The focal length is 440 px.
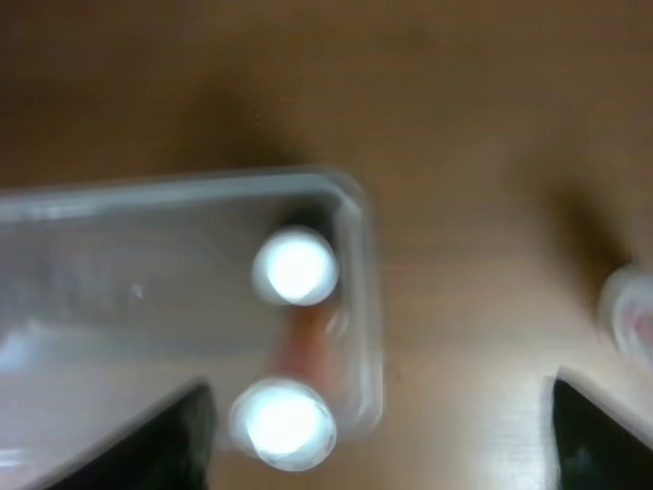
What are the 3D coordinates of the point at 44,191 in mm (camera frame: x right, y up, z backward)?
(-189, 36, -313)

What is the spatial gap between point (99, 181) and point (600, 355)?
375 mm

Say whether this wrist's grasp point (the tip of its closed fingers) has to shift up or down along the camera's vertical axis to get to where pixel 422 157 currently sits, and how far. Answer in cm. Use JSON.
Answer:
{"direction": "up", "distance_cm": 9.4}

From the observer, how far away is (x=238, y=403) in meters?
0.328

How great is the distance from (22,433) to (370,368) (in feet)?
0.850

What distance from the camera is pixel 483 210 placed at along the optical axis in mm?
298

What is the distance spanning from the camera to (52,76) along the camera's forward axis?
0.303 m

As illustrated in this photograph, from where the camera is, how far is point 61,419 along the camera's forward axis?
1.106ft

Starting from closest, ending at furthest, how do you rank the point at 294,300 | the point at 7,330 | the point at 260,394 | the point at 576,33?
the point at 260,394 < the point at 294,300 < the point at 576,33 < the point at 7,330

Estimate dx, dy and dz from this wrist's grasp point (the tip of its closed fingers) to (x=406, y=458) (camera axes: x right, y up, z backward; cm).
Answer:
(5.2, -12.5, -23.2)

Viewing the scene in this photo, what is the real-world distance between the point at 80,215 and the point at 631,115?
0.383m

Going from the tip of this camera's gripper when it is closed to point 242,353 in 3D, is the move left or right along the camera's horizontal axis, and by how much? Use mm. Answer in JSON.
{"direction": "left", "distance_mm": 67}

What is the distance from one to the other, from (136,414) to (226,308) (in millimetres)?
106

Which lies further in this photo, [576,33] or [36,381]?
[36,381]

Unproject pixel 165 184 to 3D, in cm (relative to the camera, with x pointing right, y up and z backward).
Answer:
(-10.8, 4.1, -30.7)

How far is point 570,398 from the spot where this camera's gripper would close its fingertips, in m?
0.042

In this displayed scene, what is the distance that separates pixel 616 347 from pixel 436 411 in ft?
0.463

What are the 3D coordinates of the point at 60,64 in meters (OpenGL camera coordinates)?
(-0.173, 0.118, -0.302)

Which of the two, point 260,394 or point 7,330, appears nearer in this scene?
point 260,394

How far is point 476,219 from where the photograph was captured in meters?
0.299

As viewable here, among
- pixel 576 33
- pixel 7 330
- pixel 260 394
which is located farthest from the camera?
pixel 7 330

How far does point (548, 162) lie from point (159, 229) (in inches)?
10.66

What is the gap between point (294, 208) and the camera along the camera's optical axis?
30.5 cm

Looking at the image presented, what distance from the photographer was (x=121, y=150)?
1.005 ft

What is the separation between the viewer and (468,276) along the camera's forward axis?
0.999 feet

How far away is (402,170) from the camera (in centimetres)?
29.7

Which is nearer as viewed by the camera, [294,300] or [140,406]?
[294,300]
